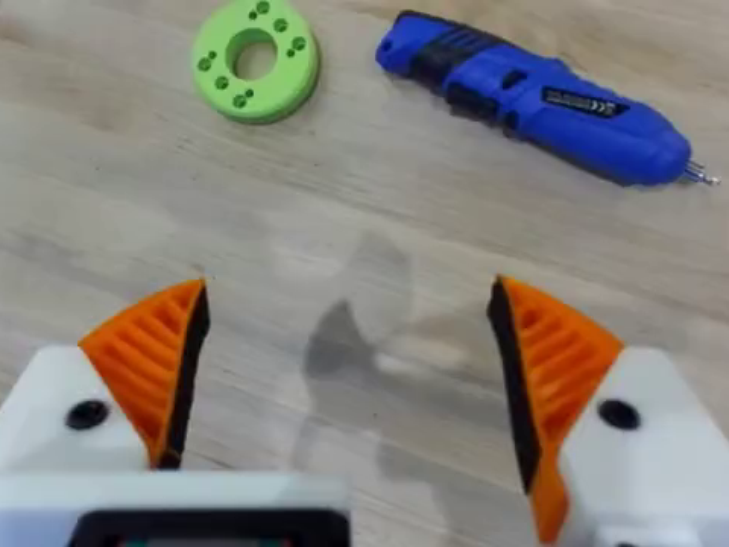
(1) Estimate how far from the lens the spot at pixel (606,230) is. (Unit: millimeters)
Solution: The range from the camera to the spot at pixel (606,230) is 378 millimetres.
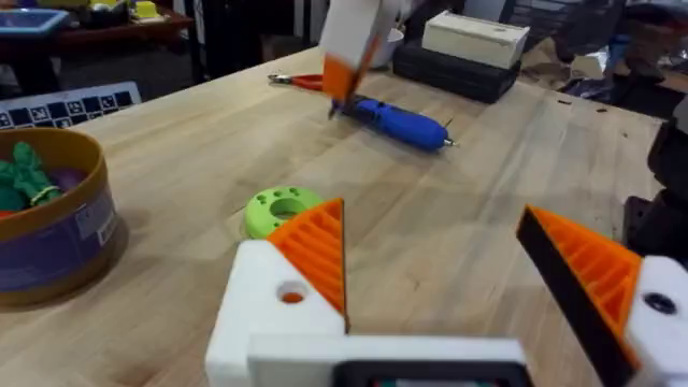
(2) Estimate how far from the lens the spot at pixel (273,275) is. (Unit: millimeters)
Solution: The range from the camera to the spot at pixel (273,275) is 138 millimetres.
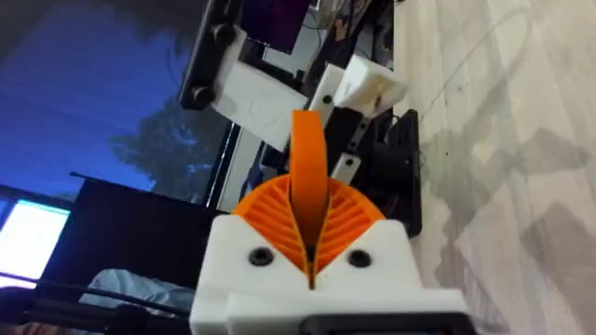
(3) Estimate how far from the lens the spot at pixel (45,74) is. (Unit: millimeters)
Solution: The range from the camera to the spot at pixel (45,74) is 2150 millimetres.
